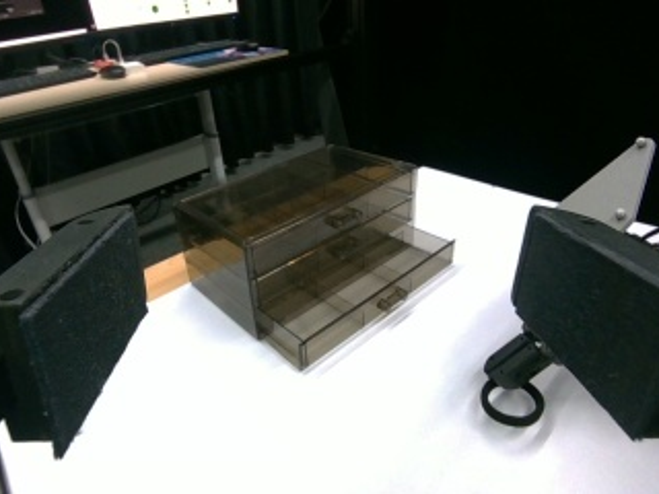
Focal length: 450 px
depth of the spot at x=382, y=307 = 426 mm
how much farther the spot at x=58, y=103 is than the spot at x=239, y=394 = 669 mm
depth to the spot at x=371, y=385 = 365 mm
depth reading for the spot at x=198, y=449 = 314 mm
